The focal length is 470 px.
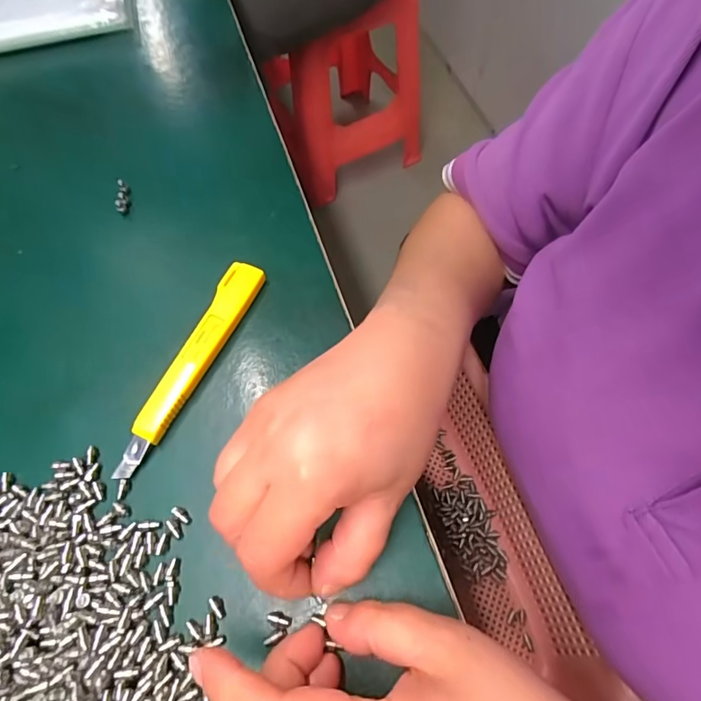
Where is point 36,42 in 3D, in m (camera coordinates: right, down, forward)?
(-0.270, -0.264, 0.396)

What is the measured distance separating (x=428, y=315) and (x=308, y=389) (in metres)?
0.069

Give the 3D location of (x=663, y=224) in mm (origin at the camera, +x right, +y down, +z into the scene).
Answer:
(130, -52, 195)

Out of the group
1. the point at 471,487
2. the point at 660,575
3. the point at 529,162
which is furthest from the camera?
the point at 471,487

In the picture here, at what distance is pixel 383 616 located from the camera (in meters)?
0.188

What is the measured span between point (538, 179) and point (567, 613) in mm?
276

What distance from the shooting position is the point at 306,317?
0.906 feet

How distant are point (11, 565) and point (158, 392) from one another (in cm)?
10.2

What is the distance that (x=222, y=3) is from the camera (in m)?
0.411

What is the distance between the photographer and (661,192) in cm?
19.5

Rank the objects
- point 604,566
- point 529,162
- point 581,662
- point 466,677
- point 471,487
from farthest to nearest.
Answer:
point 471,487
point 581,662
point 529,162
point 604,566
point 466,677

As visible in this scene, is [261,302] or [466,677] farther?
[261,302]

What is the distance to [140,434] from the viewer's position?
0.239 meters

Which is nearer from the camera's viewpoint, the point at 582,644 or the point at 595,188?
the point at 595,188

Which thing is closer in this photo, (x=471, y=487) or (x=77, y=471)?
(x=77, y=471)

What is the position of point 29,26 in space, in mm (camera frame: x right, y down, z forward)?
(-272, -274, 390)

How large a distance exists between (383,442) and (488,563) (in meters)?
0.230

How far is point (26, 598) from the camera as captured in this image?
0.690ft

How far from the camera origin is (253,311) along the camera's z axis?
276 mm

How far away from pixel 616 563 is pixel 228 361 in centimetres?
21.6

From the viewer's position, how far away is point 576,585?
0.242 m

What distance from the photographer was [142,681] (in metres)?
0.197

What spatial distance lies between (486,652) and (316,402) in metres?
0.111
